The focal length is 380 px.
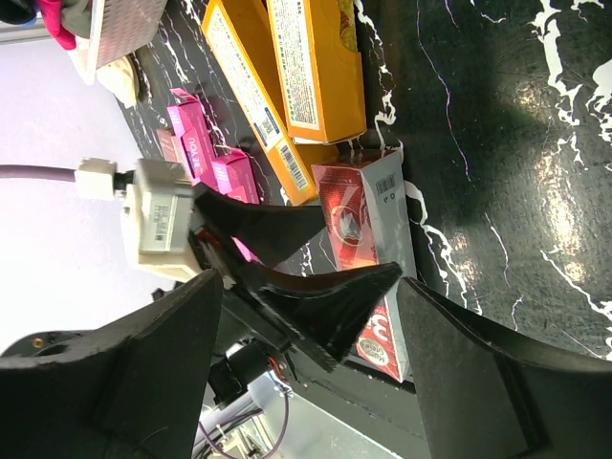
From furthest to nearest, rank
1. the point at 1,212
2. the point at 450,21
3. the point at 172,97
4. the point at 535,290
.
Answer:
1. the point at 1,212
2. the point at 172,97
3. the point at 535,290
4. the point at 450,21

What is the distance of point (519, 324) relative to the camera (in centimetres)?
25.5

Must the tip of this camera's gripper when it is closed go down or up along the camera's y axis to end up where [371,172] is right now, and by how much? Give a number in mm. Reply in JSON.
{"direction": "up", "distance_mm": 61}

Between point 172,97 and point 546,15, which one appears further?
point 172,97

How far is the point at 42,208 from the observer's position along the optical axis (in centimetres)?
78.7

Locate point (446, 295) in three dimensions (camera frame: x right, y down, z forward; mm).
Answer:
(108, 49, 297)

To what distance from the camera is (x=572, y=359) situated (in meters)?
0.067

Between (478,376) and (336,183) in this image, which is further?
(336,183)

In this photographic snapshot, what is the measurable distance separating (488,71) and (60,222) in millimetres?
879

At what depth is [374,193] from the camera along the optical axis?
25.8 centimetres

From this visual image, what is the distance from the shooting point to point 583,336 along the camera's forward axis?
0.223 metres

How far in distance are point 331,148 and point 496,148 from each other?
13.8 cm

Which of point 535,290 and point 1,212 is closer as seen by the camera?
point 535,290

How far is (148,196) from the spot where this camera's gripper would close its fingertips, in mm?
85

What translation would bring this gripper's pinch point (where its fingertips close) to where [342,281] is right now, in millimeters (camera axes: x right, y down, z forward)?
(22, 10, 83)

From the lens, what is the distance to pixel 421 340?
4.49 inches

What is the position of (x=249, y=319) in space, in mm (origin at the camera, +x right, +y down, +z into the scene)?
(-37, 53, 229)

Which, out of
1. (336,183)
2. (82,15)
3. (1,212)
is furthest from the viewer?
(1,212)

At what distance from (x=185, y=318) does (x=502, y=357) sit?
8.2 cm

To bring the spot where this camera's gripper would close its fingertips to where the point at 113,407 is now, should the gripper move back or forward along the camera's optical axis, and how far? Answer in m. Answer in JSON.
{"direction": "back", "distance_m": 0.079}

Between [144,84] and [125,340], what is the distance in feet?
2.173

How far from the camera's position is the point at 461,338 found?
8.4cm

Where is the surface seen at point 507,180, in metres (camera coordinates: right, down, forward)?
(0.116, -0.031, 0.219)

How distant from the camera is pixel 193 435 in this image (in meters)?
0.117

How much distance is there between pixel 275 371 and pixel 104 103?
2.330ft

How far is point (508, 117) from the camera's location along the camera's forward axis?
20.4 cm

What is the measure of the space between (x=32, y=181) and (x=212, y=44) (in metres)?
0.671
